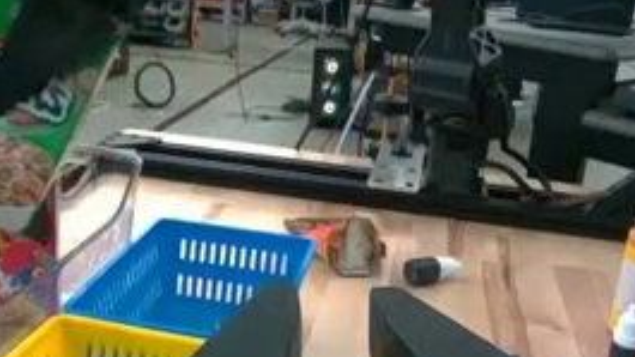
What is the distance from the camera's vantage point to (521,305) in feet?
2.036

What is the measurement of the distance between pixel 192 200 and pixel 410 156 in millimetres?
248

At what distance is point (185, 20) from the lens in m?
4.149

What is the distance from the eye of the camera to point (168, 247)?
0.550 metres

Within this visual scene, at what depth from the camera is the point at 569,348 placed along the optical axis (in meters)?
0.569

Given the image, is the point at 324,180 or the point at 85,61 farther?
the point at 324,180

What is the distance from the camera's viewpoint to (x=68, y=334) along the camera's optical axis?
39.5 centimetres

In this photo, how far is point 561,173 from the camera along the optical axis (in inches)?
41.78

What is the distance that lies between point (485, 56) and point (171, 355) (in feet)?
1.534

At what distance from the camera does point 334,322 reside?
56.2 centimetres

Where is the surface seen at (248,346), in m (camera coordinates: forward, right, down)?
(0.084, -0.008, 0.018)

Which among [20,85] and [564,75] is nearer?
[20,85]

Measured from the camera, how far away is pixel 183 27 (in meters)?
4.153

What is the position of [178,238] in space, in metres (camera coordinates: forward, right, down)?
(0.551, -0.101, 0.043)

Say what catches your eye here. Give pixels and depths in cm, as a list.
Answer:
- green carton (1, 109): 38.4 cm

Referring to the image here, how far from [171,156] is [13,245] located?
409 millimetres

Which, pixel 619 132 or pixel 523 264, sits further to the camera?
pixel 619 132

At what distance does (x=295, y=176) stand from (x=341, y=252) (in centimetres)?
18.1
